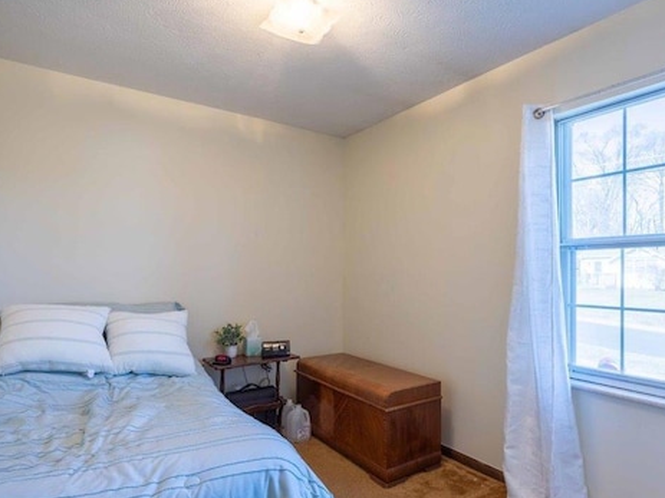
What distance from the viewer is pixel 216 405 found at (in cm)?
193

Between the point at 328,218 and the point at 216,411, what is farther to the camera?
the point at 328,218

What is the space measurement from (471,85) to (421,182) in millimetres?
731

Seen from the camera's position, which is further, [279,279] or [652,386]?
[279,279]

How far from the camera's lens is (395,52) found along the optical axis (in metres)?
2.40

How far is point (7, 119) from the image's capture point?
2.86 meters

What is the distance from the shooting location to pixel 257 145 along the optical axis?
362 centimetres

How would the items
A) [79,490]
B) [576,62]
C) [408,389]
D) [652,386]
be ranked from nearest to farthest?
1. [79,490]
2. [652,386]
3. [576,62]
4. [408,389]

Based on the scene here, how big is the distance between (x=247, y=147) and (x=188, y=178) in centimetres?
54

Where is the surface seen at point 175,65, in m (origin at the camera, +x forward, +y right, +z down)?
(2.74, -0.92, -1.10)

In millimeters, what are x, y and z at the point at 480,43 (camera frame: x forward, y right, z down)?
(2262, 809, -1111)

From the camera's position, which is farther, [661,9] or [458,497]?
[458,497]

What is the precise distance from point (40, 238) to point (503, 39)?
3.00 m

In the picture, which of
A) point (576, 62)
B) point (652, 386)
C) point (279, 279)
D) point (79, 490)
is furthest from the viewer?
point (279, 279)

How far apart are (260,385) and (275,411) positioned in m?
0.24

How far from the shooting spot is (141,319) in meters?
2.68

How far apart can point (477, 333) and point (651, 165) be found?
4.32 ft

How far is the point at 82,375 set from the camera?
237 centimetres

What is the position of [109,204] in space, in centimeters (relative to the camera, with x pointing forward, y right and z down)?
(309, -148, -29)

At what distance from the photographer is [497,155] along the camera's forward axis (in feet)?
8.17

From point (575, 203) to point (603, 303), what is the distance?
1.83ft

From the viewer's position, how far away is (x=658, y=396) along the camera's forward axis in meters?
1.70

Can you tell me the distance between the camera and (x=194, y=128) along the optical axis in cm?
338
